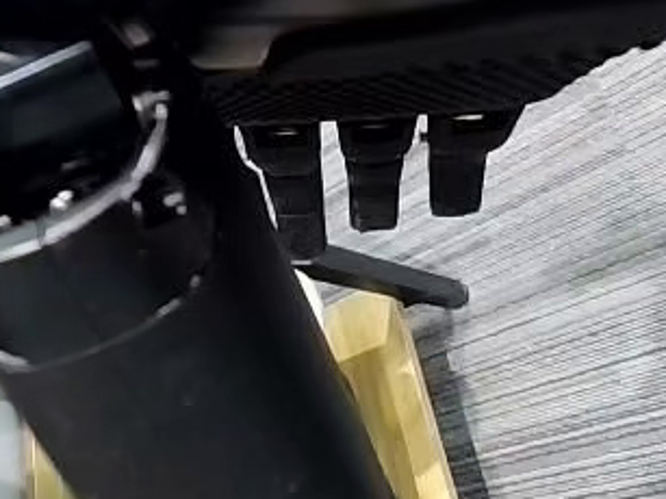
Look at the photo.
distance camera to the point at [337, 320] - 69 cm
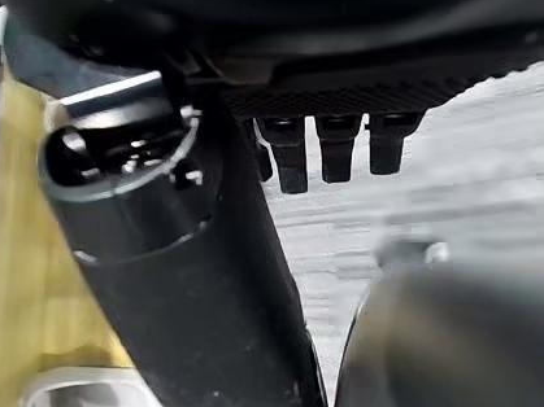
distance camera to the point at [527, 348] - 8 cm
